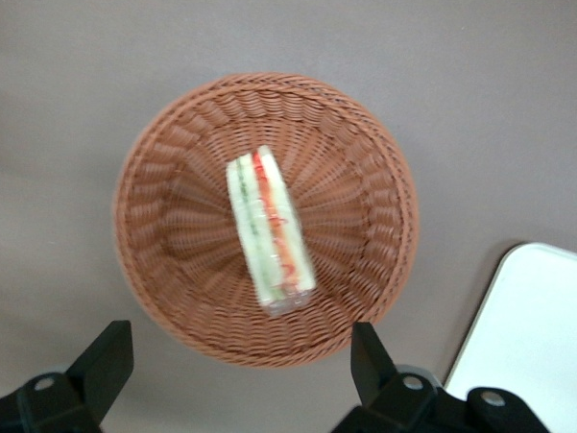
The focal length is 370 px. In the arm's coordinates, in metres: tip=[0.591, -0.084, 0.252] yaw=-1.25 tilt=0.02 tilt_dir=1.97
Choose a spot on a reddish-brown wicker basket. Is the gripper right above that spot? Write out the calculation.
Reddish-brown wicker basket: at (343, 166)
Spot straight below the gripper: (260, 240)
Error right in the picture ≈ 0.082 m
Error up in the picture ≈ 0.055 m
Picture right, in the arm's axes = (cos(yaw), sin(yaw)) = (cos(-1.25), sin(-1.25)) = (0.315, -0.949)
Picture up, in the arm's axes = (-sin(yaw), cos(yaw)) = (0.949, 0.315)
Move = error right × picture right + error up × picture up = 0.082 × (0.315, -0.949) + 0.055 × (0.949, 0.315) = (0.078, -0.060) m
Goal = tip + move = (0.591, -0.084) + (0.078, -0.060) = (0.669, -0.144) m
Distance to move = √(0.078² + (-0.060)²) = 0.098 m
Lined up (within 0.02 m)? 0.098 ≥ 0.02, so no
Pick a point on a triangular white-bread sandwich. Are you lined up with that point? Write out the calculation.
Triangular white-bread sandwich: at (279, 264)
Spot straight below the gripper: (260, 240)
Error right in the picture ≈ 0.016 m
Error up in the picture ≈ -0.017 m
Picture right, in the arm's axes = (cos(yaw), sin(yaw)) = (cos(-1.25), sin(-1.25)) = (0.315, -0.949)
Picture up, in the arm's axes = (-sin(yaw), cos(yaw)) = (0.949, 0.315)
Move = error right × picture right + error up × picture up = 0.016 × (0.315, -0.949) + (-0.017) × (0.949, 0.315) = (-0.011, -0.021) m
Goal = tip + move = (0.591, -0.084) + (-0.011, -0.021) = (0.580, -0.105) m
Distance to move = √((-0.011)² + (-0.021)²) = 0.024 m
Lined up (within 0.02 m)? 0.024 ≥ 0.02, so no
